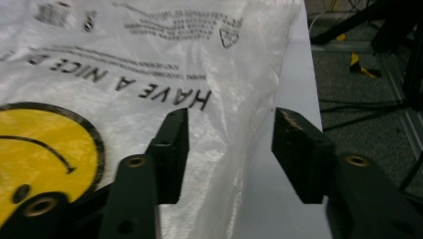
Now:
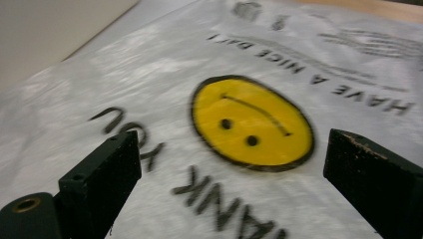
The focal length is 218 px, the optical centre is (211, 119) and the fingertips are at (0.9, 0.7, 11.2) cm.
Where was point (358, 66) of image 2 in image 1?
[164, 56]
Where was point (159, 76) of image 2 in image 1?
out of view
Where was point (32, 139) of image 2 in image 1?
out of view
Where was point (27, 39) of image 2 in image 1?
out of view
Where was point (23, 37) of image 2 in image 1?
out of view
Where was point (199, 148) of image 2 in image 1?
out of view
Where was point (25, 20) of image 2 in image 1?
out of view
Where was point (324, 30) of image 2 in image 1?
[130, 20]
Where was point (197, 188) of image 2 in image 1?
out of view
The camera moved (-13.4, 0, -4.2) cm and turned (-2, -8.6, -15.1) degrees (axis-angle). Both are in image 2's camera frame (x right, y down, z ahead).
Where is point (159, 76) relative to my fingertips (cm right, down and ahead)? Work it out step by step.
In image 1: out of view, so can't triangulate
Estimated depth ≈ 24.4 cm
Right of the camera = (x − centre x) × depth / focal length = (159 − 211) × 24.4 / 218 = -5.8 cm
Down from the camera = (y − centre y) × depth / focal length = (76 − 119) × 24.4 / 218 = -4.8 cm
From the fingertips = (right, down, depth) − fingertips = (-5.8, -4.8, 24.4) − (0.9, 0.7, 11.2) = (-6.7, -5.5, 13.2) cm
Would the fingertips close on that exact spot? no
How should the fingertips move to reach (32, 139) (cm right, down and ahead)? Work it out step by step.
In image 1: out of view, so can't triangulate
Estimated depth ≈ 20.5 cm
Right of the camera ≈ -17.1 cm
Down from the camera ≈ 1.9 cm
From the fingertips = (right, down, depth) − fingertips = (-17.1, 1.9, 20.5) − (0.9, 0.7, 11.2) = (-18.0, 1.2, 9.3) cm
Would the fingertips close on that exact spot? no
